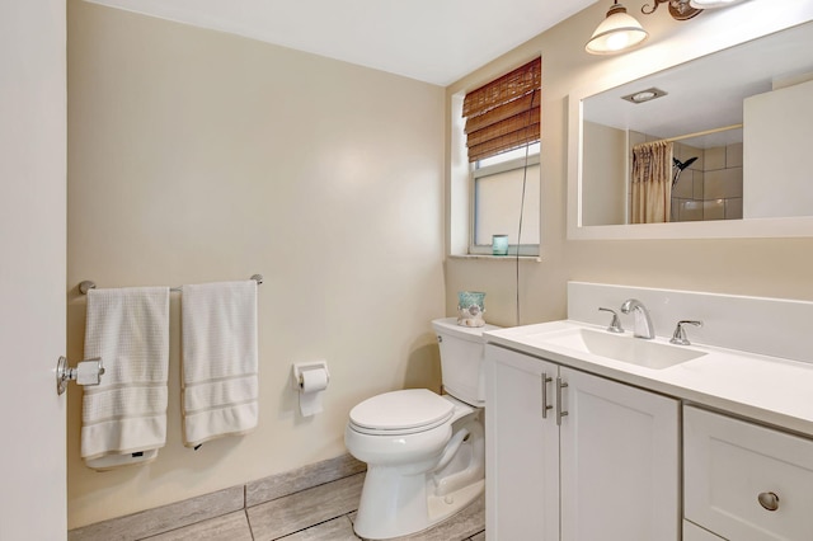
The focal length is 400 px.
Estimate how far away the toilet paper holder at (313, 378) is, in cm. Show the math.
Opposite edges: (293, 376), (329, 376)
True span ≈ 17.7 cm
Span in pixels = 329 − 293 = 36 px
Depth = focal length × true span / span in pixels = 400 × 17.7 / 36 = 196.7 cm
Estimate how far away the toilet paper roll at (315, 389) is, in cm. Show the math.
Opposite edges: (315, 368), (312, 416)
True span ≈ 23.0 cm
Span in pixels = √((315 − 312)² + (416 − 368)²) = 48 px
Depth = focal length × true span / span in pixels = 400 × 23.0 / 48 = 191.7 cm
